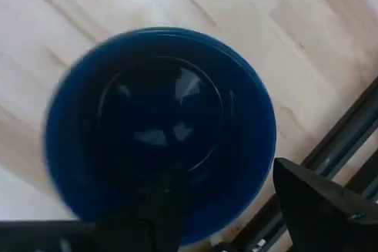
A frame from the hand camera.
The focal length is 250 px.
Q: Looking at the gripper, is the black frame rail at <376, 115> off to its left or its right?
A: right
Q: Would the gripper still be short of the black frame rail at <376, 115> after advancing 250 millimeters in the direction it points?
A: No.
